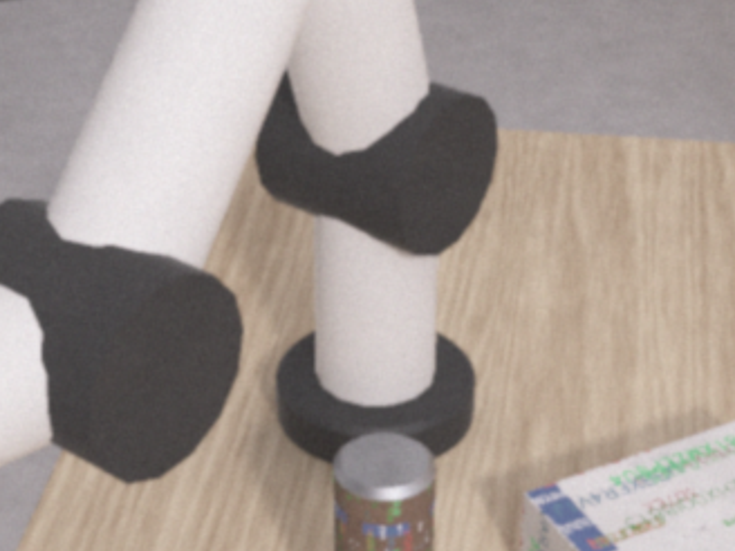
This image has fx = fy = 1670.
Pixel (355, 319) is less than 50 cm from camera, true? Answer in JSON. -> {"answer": false}
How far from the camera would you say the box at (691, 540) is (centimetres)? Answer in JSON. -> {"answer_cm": 92.0}
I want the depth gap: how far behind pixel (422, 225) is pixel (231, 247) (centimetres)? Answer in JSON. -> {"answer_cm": 31.8}
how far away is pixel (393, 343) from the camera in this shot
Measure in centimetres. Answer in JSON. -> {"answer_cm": 103.7}
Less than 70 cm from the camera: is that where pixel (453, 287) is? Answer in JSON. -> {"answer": false}
